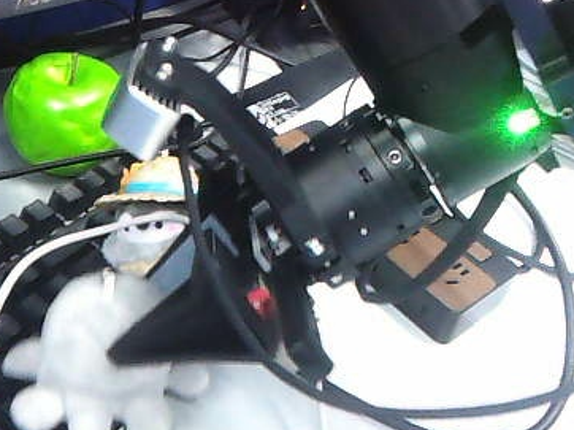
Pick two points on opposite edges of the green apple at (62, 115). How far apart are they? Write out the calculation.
Physical size ≈ 7.5 cm
Edge pixels: (62, 51), (62, 159)
Apparent size = 159 − 51 = 108 px
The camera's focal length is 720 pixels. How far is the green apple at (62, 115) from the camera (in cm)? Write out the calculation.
Distance = focal length × physical size / apparent size = 720 × 7.5 / 108 = 50.0 cm
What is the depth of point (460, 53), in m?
0.250
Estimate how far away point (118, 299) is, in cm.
31.6
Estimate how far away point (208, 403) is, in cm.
39.0
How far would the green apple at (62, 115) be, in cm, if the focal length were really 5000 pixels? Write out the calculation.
Distance = focal length × physical size / apparent size = 5000 × 7.5 / 108 = 347.2 cm
